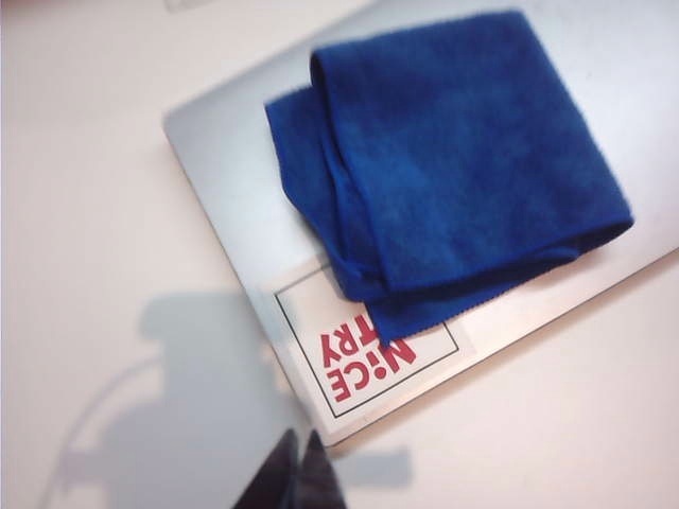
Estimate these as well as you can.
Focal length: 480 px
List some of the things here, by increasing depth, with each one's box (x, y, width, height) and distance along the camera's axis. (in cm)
1. blue cloth: [266, 12, 366, 332], 26.6 cm
2. silver laptop: [164, 0, 515, 444], 29.5 cm

